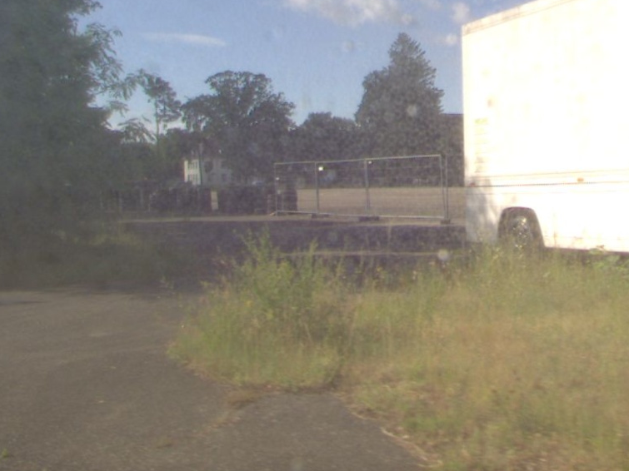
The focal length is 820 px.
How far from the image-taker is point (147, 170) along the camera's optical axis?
1474cm

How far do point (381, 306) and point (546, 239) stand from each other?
148 inches

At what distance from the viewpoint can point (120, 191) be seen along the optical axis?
1478 centimetres

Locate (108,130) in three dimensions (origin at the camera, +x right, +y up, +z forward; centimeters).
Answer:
(-340, 172, 1424)

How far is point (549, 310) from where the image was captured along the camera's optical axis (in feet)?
25.1

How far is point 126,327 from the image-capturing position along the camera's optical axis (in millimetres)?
8273

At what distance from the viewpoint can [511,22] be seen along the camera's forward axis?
37.1ft

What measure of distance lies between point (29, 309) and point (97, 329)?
1652 millimetres

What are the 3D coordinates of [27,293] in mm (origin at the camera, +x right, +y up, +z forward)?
(-3544, -669, 10881)

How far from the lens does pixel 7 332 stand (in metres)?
8.13

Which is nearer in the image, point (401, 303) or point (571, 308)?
point (571, 308)

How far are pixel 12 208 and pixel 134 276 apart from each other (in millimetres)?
2343

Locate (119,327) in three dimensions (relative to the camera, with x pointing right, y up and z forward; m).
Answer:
(-1.81, -0.83, 8.18)

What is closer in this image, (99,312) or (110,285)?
(99,312)

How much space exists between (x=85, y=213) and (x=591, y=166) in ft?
27.4

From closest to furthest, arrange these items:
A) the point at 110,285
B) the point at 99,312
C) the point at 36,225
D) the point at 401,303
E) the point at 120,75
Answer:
the point at 401,303 → the point at 99,312 → the point at 110,285 → the point at 36,225 → the point at 120,75

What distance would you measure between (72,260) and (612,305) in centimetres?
837

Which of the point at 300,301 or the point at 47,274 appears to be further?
the point at 47,274

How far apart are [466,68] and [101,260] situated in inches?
249

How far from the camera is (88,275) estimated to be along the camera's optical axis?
41.0 feet

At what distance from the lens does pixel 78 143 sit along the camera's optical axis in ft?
44.3

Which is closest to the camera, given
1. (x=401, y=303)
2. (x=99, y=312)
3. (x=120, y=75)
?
(x=401, y=303)

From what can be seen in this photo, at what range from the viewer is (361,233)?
67.6 ft
